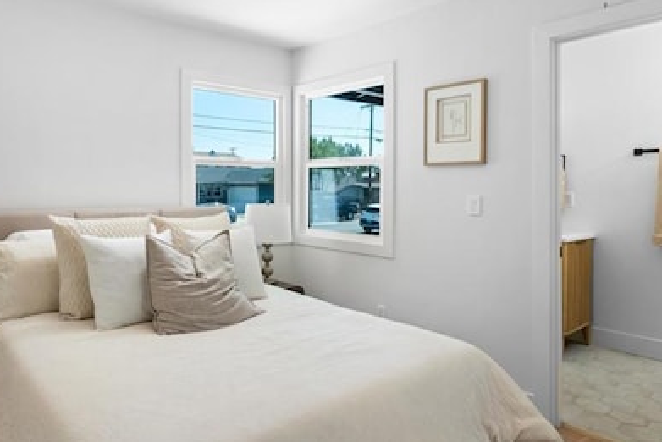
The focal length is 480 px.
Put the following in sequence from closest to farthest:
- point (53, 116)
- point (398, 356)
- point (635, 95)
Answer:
1. point (398, 356)
2. point (53, 116)
3. point (635, 95)

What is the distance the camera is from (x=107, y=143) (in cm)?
303

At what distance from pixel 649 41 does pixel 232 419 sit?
13.7ft

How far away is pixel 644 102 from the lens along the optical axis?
395 centimetres

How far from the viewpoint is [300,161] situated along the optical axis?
4.17 metres

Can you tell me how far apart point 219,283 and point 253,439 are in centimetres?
106

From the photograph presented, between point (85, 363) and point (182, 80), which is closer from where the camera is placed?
point (85, 363)

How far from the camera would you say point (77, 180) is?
2.89 meters

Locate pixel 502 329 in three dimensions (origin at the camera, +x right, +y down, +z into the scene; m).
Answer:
(0.96, 0.61, 2.97)

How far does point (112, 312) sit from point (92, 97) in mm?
1596

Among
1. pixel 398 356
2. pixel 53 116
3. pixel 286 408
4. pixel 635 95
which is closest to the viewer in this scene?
pixel 286 408

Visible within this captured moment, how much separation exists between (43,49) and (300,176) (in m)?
2.19

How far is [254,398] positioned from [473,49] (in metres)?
2.45

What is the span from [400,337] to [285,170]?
96.1 inches

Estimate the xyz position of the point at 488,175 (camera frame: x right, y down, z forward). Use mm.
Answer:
(910, -281, 2973)

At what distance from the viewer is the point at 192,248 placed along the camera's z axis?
2.41 m

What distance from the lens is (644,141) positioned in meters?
3.98

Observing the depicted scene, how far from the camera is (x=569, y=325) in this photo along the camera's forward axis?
390cm

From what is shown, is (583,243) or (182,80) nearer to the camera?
(182,80)

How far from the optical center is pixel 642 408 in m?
3.11

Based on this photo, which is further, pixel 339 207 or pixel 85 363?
pixel 339 207

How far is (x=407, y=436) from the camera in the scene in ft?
5.27

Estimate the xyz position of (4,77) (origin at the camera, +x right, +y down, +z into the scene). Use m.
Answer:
(-1.90, -0.84, 2.55)
